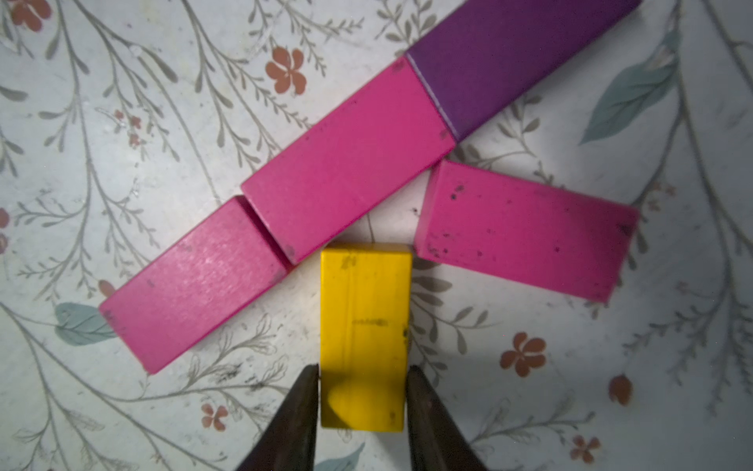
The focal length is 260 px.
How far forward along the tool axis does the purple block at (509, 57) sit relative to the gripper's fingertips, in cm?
~2.4cm
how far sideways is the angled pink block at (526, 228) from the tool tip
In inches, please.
right 1.9in
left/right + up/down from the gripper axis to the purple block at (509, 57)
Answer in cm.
right 4.0cm, then up 9.5cm
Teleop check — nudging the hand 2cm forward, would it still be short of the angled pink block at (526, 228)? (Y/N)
N
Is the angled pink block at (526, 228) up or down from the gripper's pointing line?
up
